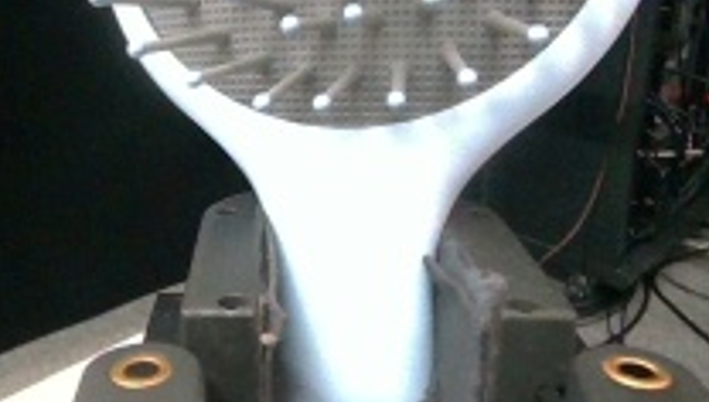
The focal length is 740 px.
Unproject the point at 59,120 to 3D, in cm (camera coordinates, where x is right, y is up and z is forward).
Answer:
(-43.9, 12.0, 106.3)

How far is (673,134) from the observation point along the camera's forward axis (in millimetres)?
1668

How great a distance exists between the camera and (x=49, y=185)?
1090 millimetres

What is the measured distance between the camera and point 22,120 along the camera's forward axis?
102.9 centimetres

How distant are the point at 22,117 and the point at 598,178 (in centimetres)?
103.6

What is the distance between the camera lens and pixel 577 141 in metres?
1.468

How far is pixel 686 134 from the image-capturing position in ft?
5.522

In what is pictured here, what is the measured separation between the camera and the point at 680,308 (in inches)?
63.86

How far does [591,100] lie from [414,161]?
1431 millimetres

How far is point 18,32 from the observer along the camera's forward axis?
0.989 m

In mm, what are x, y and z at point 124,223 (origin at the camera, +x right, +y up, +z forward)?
(-383, -37, 1195)

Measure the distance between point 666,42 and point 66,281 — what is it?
1.330 meters

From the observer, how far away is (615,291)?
5.288 ft

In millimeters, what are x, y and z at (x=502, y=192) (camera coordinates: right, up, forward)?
(305, 17, 1605)

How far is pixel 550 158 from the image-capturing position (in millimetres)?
1516
